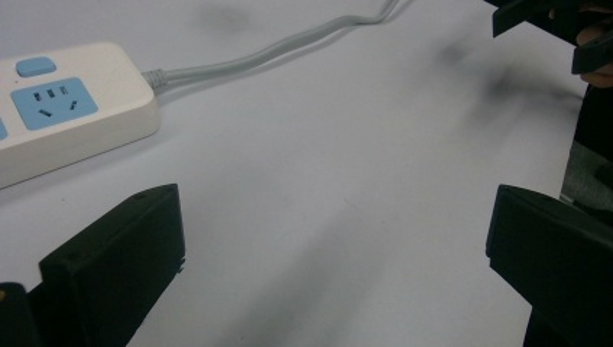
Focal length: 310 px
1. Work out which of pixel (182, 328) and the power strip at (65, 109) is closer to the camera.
pixel (182, 328)
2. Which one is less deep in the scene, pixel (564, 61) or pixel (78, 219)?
pixel (78, 219)
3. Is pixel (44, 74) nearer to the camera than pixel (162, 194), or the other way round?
pixel (162, 194)
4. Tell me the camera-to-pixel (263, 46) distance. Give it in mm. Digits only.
297
